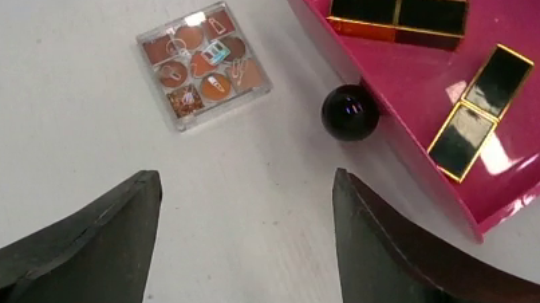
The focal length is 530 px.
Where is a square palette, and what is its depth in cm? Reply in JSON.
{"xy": [205, 66], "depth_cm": 34.7}
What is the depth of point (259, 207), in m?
0.319
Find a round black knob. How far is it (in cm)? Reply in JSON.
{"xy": [349, 113], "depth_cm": 26.8}
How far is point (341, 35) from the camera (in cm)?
30.0
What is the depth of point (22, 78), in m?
0.342
